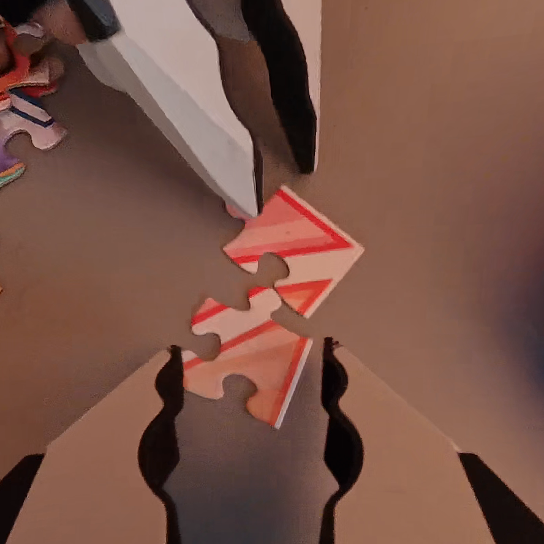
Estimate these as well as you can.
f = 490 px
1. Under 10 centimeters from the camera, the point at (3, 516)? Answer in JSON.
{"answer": true}
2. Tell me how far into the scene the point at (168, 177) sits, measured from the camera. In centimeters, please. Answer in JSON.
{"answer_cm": 18.9}
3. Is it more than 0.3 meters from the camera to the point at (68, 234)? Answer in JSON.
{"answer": false}
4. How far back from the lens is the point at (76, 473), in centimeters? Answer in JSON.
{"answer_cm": 7.9}
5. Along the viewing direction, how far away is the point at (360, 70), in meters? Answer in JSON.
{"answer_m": 0.214}
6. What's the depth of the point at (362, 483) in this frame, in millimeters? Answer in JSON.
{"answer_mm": 80}
